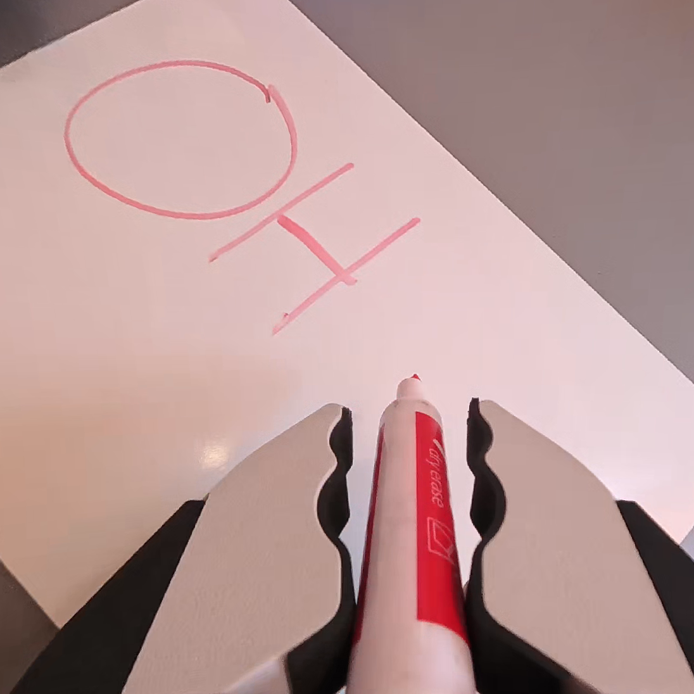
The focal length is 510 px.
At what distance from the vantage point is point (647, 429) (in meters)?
0.19

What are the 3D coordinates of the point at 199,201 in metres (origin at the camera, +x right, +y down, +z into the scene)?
(-0.056, -0.054, 0.229)

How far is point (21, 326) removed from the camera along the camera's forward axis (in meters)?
0.20

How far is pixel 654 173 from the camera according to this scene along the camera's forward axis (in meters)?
0.25

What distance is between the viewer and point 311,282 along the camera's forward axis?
8.44 inches

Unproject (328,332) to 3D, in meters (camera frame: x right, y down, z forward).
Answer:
(-0.005, -0.003, 0.205)

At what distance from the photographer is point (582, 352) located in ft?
0.67

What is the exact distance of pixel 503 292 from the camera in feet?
0.71

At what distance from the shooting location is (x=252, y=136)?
0.24 meters

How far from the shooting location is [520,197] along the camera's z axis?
237 millimetres

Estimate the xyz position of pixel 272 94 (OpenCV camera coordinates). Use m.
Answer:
(-0.029, -0.105, 0.254)

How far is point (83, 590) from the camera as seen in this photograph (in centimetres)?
16.3
